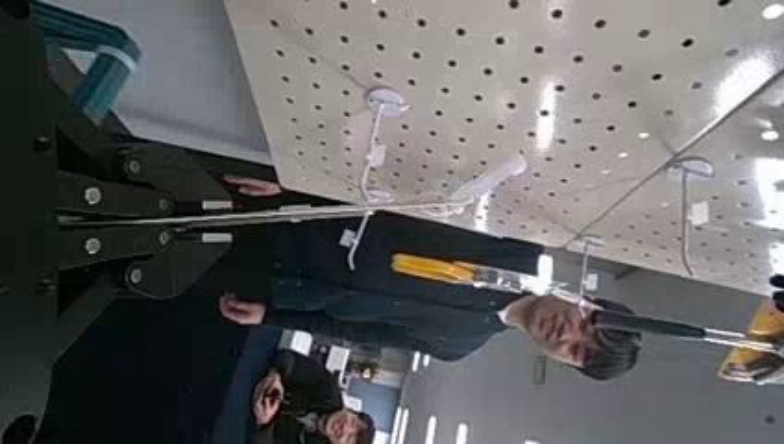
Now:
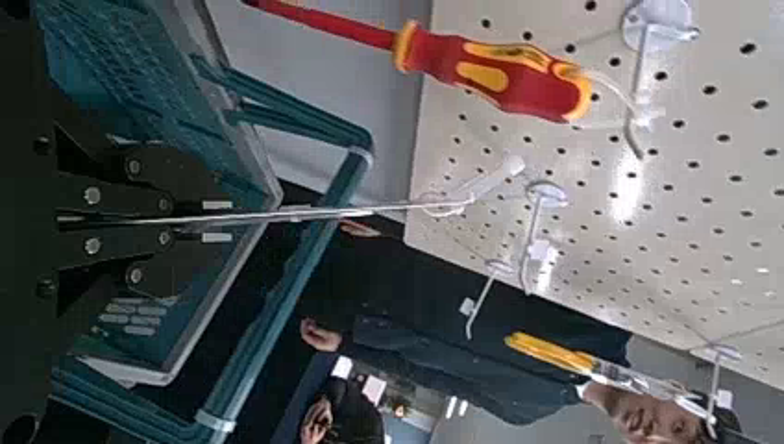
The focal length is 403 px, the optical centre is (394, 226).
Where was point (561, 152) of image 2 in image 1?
[380, 49]
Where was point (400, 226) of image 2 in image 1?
[271, 169]
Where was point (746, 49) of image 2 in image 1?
out of view
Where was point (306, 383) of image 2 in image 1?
[247, 361]
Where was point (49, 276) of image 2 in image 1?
on the gripper
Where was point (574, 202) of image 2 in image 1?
[413, 105]
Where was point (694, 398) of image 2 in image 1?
[564, 286]
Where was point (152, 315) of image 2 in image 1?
out of view
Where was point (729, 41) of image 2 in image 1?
out of view
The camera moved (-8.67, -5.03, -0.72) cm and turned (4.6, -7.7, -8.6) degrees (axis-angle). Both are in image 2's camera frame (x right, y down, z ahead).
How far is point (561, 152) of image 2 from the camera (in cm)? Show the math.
Match in image 1: (380, 49)
Lens distortion: small
Without the rotation = (380, 49) rotated by (-4.6, 7.7, 8.6) degrees = (457, 89)
Shift in x = 457 - 561 = -104 px
Pixels from centre = 457 - 394 = 63 px
Depth = (focal length * move right - pixels from centre * move ahead) / shift = (403 * (-8.67) - 63 * (-0.72)) / (-104) = (-3494.01 - (-45.36)) / (-104) = -3448.65 / (-104) = 33.2 cm
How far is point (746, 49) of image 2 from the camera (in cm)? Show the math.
Match in image 1: out of view, so can't triangulate
Estimated depth ~ 22.3 cm
